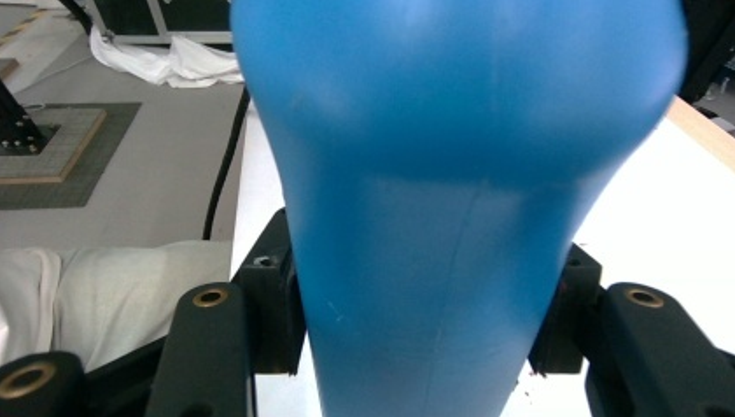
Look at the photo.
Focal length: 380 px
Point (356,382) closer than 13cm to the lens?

yes

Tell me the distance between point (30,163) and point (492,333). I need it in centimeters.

~165.4cm

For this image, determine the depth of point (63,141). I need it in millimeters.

Somewhere near 1339mm.

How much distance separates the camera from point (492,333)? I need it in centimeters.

Looks like 6.4cm.

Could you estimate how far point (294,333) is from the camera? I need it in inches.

Estimated at 3.0in.

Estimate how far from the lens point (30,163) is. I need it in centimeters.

The camera is 125.2cm from point (30,163).

